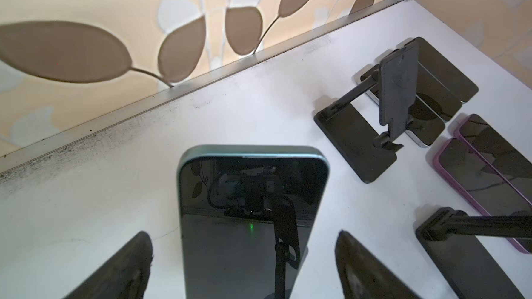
Measured from the fingertips, the purple-edged phone at (471, 176) is 0.39 metres away.
To line the gripper up with the small phone stand at (367, 149), it needs to move 0.18 metres right.
The camera sees the small phone stand at (367, 149) at a depth of 0.29 metres.
